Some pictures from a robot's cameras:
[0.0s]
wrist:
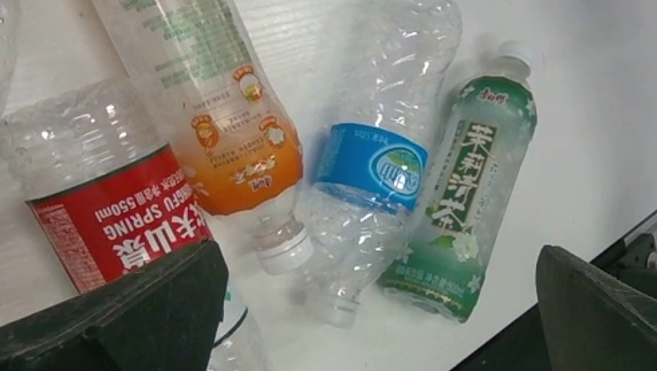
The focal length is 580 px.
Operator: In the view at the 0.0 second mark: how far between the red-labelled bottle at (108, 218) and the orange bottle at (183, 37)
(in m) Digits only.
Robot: 0.088
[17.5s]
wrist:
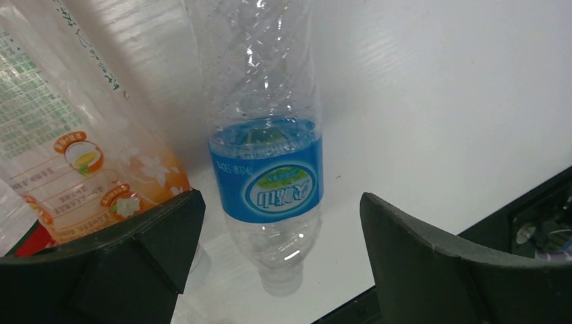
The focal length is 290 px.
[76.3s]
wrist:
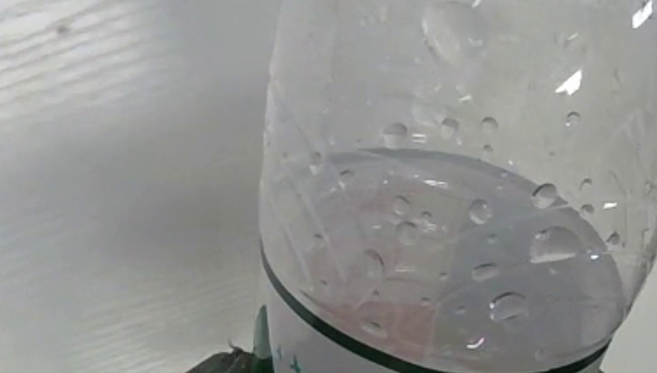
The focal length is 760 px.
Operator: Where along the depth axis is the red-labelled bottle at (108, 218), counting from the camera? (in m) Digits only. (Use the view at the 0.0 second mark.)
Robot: 0.255
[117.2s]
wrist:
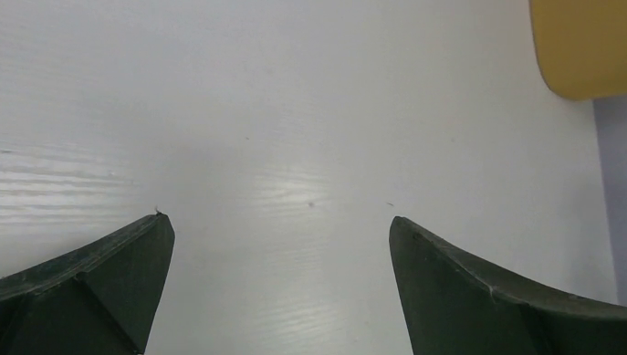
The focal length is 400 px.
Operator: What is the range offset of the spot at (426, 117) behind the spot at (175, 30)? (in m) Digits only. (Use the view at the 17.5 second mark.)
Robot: 0.083
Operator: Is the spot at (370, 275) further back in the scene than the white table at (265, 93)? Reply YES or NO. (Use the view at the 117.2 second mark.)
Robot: YES
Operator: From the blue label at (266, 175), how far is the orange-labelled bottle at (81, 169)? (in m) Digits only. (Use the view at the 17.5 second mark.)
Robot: 0.078
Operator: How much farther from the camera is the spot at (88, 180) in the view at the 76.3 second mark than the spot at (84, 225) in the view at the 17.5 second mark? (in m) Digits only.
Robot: 0.173
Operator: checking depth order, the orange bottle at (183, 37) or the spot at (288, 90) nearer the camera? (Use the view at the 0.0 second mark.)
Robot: orange bottle at (183, 37)
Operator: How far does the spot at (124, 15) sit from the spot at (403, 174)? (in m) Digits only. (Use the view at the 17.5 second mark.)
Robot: 0.233
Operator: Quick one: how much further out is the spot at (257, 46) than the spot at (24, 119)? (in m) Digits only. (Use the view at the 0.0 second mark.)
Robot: 0.113
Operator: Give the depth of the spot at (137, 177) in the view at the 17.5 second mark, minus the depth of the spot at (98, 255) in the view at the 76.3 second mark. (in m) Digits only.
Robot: -0.176
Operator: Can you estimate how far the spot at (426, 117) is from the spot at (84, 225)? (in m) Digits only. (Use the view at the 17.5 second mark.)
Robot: 0.242
